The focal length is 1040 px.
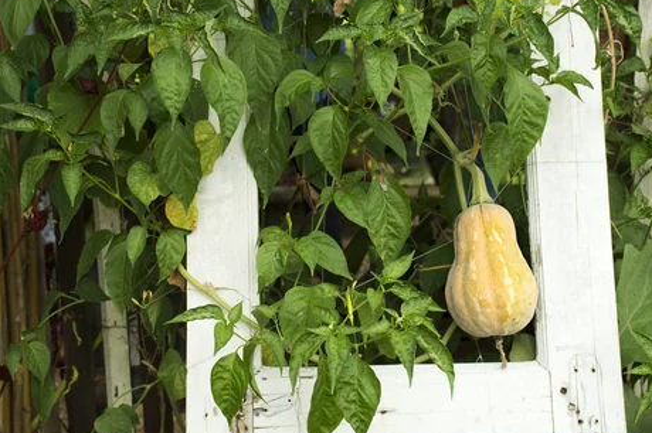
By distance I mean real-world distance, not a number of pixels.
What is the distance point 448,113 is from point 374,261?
496 mm

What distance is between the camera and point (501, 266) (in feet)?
4.60

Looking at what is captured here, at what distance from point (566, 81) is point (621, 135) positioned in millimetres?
461

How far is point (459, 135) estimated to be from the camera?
2.18 m

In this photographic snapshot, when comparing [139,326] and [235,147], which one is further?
[139,326]

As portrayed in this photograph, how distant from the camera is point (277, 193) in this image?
2.54 metres

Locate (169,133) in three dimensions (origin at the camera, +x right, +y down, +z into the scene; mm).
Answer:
(-207, -110, 1369)

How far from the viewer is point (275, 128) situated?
1.44 metres

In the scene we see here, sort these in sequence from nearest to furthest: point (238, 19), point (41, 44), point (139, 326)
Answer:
point (238, 19)
point (41, 44)
point (139, 326)

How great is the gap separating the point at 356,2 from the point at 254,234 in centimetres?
36

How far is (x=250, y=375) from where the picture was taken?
1.33 metres

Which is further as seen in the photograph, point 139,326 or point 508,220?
point 139,326

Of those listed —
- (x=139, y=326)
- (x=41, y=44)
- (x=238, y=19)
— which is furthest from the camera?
(x=139, y=326)

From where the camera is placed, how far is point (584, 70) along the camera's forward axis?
145 centimetres

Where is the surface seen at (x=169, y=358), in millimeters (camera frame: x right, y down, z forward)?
(-251, 228, 1661)

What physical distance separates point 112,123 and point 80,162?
10cm

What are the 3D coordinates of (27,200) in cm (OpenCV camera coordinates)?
(-40, -2, 139)

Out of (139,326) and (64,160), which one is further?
(139,326)

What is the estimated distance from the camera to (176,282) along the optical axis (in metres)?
1.47

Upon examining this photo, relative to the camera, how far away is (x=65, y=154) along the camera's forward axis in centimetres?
142

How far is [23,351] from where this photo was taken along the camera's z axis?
5.23 feet

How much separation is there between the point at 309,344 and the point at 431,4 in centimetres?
65

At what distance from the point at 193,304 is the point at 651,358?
2.07 feet
